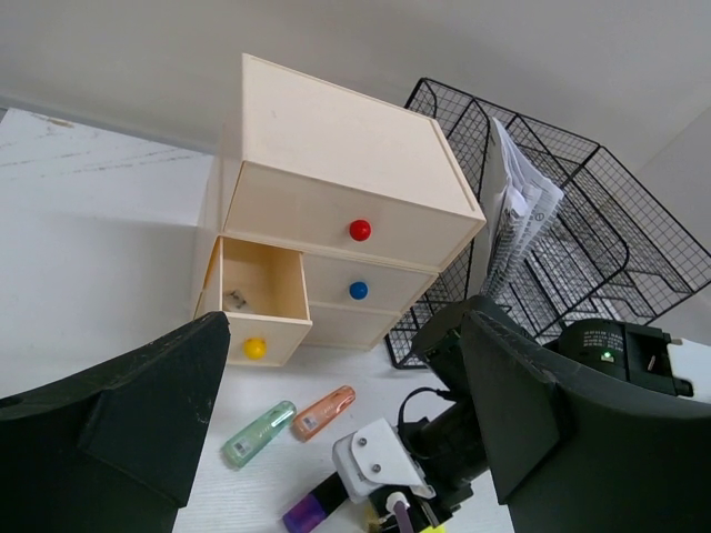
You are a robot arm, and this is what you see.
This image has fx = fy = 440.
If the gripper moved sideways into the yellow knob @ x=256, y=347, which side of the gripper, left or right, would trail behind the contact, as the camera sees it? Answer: right
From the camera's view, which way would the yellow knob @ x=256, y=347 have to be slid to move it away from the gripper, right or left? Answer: left
